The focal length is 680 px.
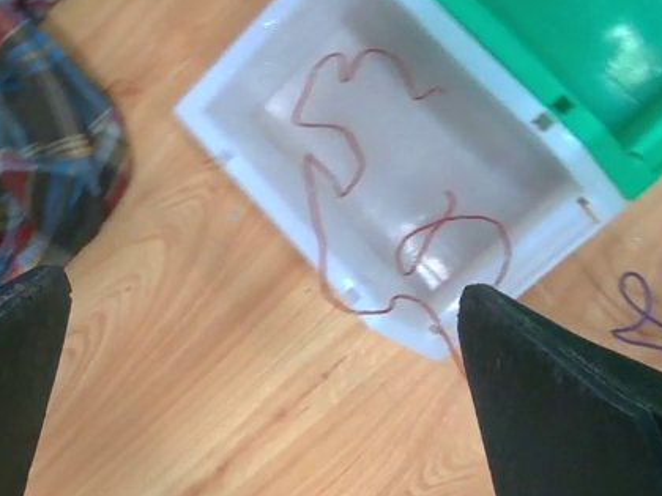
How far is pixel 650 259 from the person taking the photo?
1.189 ft

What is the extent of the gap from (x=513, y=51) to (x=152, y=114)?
22.1 centimetres

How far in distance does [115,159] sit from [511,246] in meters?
0.232

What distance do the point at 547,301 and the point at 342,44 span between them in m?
0.178

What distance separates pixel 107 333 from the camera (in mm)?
433

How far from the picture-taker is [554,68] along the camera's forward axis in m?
0.356

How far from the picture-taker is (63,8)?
409mm

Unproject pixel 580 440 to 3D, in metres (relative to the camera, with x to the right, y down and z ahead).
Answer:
(0.033, 0.026, 0.096)

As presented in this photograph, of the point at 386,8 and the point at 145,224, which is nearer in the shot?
the point at 386,8

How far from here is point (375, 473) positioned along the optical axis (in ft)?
1.339

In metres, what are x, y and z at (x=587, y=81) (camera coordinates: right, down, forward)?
(0.129, -0.085, 0.354)

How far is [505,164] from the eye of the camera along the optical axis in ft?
1.210

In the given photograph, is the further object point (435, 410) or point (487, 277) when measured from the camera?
point (435, 410)

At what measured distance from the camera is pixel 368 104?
1.244 ft

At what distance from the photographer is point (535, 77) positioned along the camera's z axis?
28.7 centimetres

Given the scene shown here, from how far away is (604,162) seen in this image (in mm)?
303

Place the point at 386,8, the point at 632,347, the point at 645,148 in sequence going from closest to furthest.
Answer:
the point at 645,148
the point at 386,8
the point at 632,347

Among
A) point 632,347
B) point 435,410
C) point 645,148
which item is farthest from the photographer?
point 435,410

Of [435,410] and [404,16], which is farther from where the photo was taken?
[435,410]

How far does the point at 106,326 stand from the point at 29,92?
15.6 cm

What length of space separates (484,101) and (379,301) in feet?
0.420

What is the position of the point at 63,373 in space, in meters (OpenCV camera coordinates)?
(-0.178, 0.084, 0.443)

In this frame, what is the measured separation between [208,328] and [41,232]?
11.5 centimetres
